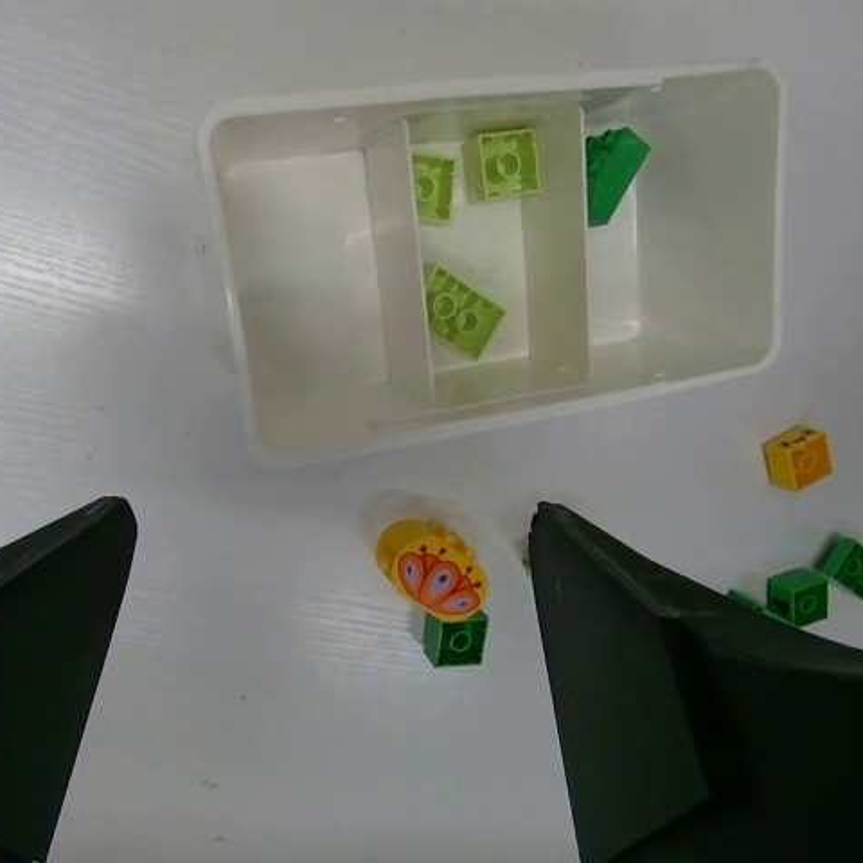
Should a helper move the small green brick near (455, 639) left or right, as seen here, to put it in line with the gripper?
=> Left
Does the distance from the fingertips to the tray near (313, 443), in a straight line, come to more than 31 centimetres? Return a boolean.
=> False
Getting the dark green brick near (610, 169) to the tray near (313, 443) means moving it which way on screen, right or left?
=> Left
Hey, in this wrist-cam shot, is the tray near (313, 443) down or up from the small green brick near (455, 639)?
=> Up
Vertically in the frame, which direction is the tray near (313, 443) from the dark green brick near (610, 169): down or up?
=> Down
